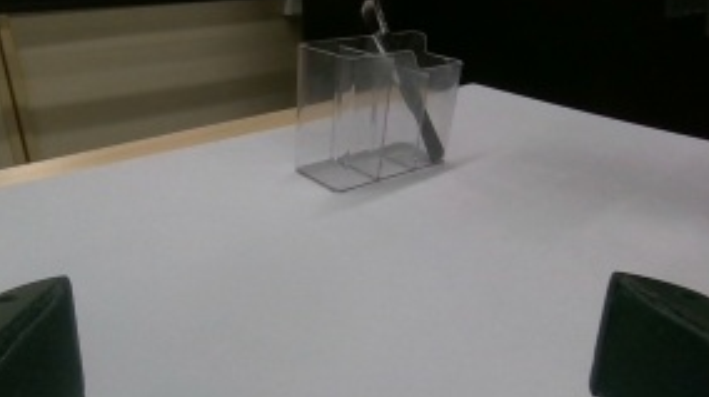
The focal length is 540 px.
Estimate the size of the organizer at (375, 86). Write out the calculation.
Physical size ≈ 13.0 cm
Edges: (298, 112), (453, 112)
Size in the image = 453 − 298 = 155 px
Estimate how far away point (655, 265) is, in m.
0.336
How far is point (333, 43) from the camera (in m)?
0.423
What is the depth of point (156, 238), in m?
0.351
